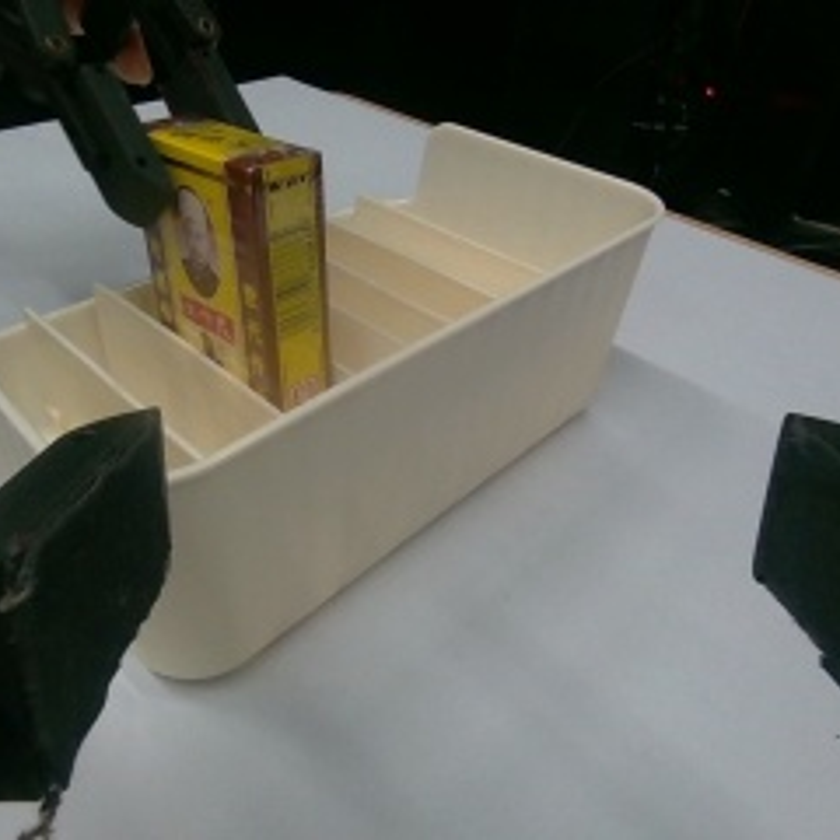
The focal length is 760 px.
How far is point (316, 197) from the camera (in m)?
0.205
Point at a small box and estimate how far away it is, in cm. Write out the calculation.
Position in the image: (236, 243)
Edges: (230, 128), (243, 379)
Size in pixels = √((243 − 230)² + (379 − 128)²) = 251 px
True size ≈ 7.2 cm
Distance = focal length × true size / size in pixels = 760 × 7.2 / 251 = 21.8 cm
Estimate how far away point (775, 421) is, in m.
0.338
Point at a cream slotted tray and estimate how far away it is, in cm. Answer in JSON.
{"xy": [484, 267], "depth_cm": 30.5}
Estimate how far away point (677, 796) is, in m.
0.203
